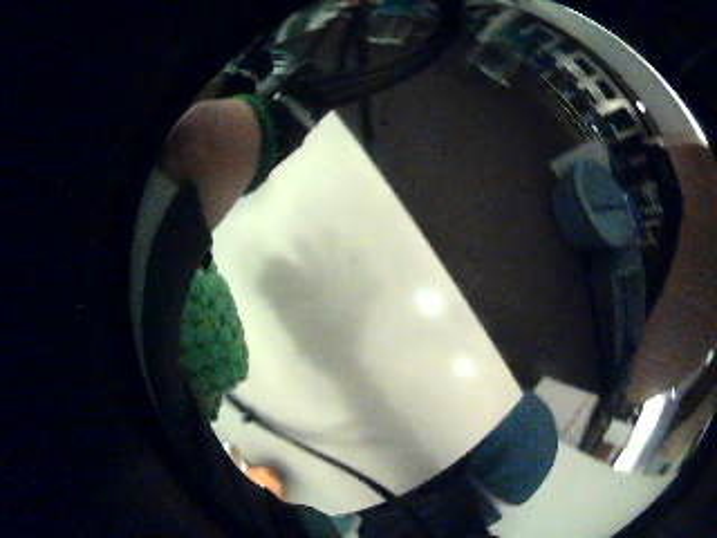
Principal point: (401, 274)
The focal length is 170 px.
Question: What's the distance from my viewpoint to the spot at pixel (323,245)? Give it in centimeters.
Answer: The spot at pixel (323,245) sits about 10.4 centimeters away.

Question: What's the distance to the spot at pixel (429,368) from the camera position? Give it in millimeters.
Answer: Approximately 115 millimeters.

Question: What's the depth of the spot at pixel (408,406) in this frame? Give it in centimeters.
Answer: 10.7 centimeters or so.

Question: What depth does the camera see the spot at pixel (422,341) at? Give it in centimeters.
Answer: The depth is 11.5 centimeters.

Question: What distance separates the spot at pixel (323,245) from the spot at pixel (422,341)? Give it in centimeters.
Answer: Somewhere around 9.4 centimeters.

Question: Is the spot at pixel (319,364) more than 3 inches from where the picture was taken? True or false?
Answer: True.

